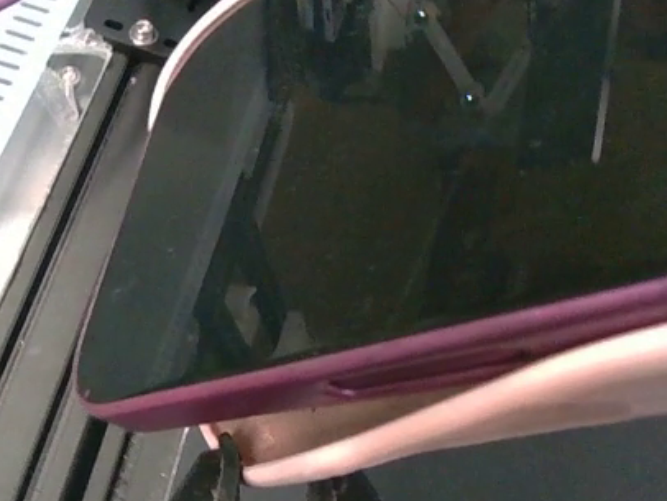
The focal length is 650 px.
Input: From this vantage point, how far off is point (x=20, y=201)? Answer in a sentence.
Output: Point (x=20, y=201) sits about 30.9 cm away.
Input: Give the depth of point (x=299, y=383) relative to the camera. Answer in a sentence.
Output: I'd estimate 7.5 cm.
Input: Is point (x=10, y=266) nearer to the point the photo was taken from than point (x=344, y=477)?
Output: no
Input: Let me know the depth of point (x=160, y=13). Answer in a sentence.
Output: The camera is 37.1 cm from point (x=160, y=13).
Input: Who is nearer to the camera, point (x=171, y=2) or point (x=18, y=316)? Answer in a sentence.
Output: Point (x=18, y=316) is closest.
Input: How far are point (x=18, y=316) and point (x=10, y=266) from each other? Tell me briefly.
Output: Roughly 2.5 cm.
